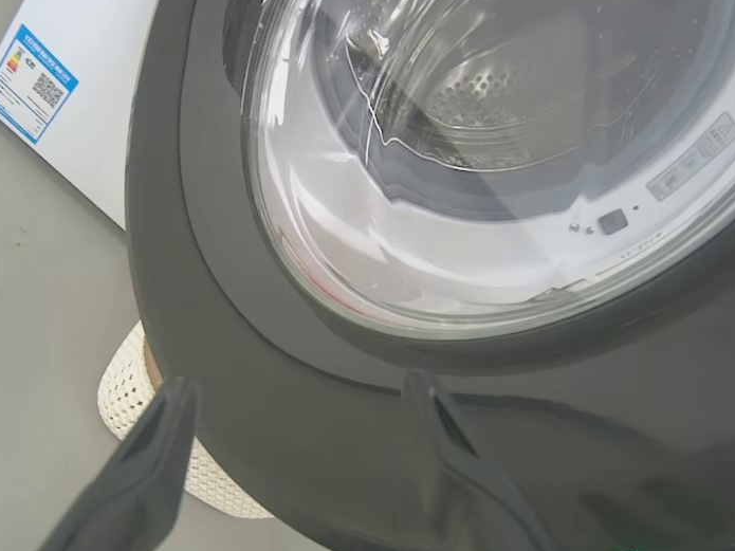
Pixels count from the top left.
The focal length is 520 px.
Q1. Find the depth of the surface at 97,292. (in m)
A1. 0.581 meters

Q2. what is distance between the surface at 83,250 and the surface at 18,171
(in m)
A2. 0.114 meters

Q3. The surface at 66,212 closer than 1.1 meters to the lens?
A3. yes

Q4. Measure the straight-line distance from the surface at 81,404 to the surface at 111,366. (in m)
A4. 0.048 meters

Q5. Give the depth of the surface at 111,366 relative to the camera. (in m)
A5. 0.517 meters

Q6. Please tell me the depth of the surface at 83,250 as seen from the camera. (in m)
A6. 0.557 meters

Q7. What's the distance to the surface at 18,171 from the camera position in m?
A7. 0.547 meters

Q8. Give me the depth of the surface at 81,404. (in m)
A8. 0.496 meters

